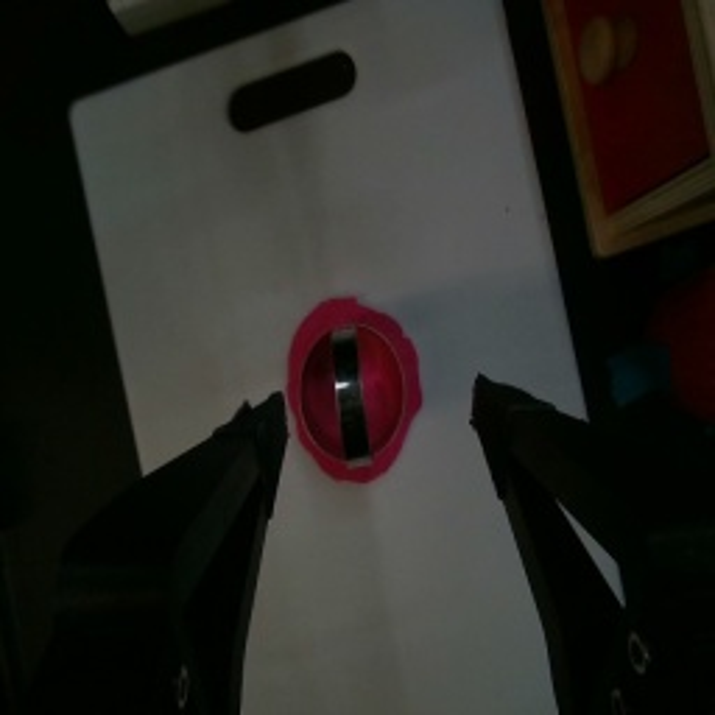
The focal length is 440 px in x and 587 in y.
> Estimate the camera's range to pixel [166, 481]. No need to be exact. Answer in a sentence.
It's roughly 91 mm from the lens.
> Could you estimate how far pixel [624, 677] is from the camera? No need to be exact. Tell me briefly.
Roughly 79 mm from the viewpoint.
> I want to know how far pixel [409, 283] is from the camera. No need to be exact. Tell me briefly.
Around 271 mm.
> please estimate depth for the white cutting board seen at [199, 280]
No need to be exact. Tell me briefly.
Maybe 271 mm.
> Say the depth of pixel [261, 272]. No need to be exact. Tell me briefly.
Around 271 mm.
